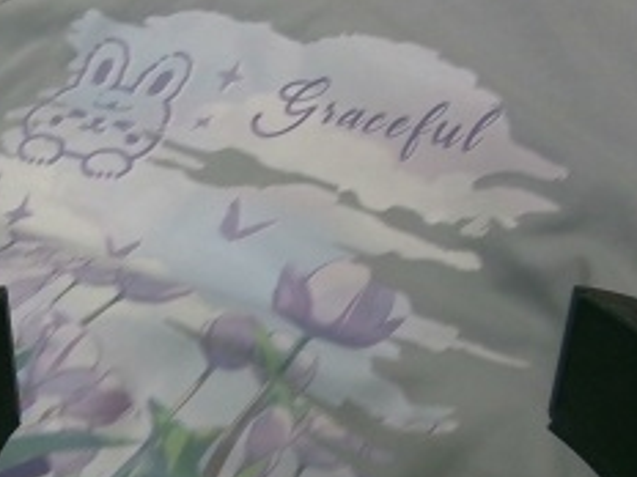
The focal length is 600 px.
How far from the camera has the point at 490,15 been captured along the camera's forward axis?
0.256 meters

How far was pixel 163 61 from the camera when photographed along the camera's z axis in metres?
0.253

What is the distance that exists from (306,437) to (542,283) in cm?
7.9

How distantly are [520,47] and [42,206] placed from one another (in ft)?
0.619

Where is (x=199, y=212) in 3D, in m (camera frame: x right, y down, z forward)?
(-0.040, -0.009, 0.196)

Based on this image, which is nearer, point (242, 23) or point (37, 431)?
point (37, 431)

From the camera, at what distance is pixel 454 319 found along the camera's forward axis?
0.169 meters

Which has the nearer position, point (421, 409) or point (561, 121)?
point (421, 409)

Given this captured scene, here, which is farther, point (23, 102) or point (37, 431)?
point (23, 102)

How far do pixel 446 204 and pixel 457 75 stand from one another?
6.5 cm

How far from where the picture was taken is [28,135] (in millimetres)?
230

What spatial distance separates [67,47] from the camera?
0.265 metres

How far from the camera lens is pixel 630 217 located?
0.634 feet

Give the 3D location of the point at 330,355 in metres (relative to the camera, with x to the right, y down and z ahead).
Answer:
(0.003, 0.032, 0.164)

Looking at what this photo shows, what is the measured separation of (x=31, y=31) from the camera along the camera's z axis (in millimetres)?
275

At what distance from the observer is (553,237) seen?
18.9 cm

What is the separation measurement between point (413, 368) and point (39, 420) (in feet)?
0.321

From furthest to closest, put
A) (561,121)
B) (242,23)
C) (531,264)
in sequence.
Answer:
(242,23) > (561,121) > (531,264)

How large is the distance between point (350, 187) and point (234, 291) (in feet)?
0.178

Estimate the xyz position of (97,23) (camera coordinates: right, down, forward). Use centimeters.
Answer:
(-10.4, -10.2, 27.5)

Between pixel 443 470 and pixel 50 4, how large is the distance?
27.7 cm

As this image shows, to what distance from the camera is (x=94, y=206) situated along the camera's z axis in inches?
7.99

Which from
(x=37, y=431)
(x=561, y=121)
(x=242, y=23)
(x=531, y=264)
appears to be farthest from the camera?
(x=242, y=23)
